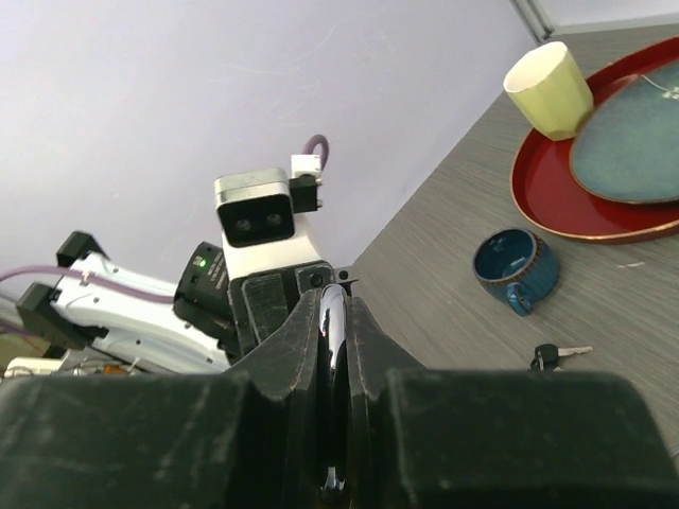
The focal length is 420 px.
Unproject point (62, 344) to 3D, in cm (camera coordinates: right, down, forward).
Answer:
(-29.7, 9.6, 43.7)

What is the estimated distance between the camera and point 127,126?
67.8 centimetres

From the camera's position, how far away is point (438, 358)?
0.54m

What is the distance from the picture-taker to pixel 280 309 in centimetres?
23.3

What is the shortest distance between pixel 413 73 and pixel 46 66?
0.60m

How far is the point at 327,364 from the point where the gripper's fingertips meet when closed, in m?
0.05

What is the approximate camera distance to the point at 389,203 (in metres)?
0.87

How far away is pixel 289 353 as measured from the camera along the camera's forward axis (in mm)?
89

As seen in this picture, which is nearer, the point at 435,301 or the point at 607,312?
the point at 607,312

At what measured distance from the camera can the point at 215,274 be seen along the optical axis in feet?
0.98

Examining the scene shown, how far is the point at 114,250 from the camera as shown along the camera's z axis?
752 mm

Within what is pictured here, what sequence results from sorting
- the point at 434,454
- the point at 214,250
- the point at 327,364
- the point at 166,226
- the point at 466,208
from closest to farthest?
the point at 434,454, the point at 327,364, the point at 214,250, the point at 466,208, the point at 166,226

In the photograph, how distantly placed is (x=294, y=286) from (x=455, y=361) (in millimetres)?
342

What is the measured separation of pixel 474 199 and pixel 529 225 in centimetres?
12.6

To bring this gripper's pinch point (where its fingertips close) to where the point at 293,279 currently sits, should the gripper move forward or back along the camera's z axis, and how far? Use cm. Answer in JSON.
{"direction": "forward", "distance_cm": 8.9}

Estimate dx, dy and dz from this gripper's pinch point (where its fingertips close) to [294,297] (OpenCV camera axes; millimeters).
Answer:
(-24, 7, 87)

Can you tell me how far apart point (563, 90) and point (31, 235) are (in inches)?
33.43

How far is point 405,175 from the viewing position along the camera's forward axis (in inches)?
33.72

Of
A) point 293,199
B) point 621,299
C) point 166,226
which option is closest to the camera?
point 293,199

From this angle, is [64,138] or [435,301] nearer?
[435,301]

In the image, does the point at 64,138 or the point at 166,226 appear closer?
the point at 64,138

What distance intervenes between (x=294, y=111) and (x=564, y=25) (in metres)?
0.53

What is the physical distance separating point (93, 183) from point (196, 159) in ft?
0.57

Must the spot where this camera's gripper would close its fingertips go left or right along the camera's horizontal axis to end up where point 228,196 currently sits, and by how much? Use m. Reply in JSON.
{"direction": "left", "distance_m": 0.058}

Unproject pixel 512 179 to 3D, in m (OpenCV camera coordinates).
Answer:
(0.238, -0.103, 0.574)

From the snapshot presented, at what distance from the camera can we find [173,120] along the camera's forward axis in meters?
0.69

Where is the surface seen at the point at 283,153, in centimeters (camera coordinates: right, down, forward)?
(-10.6, -18.6, 76.8)
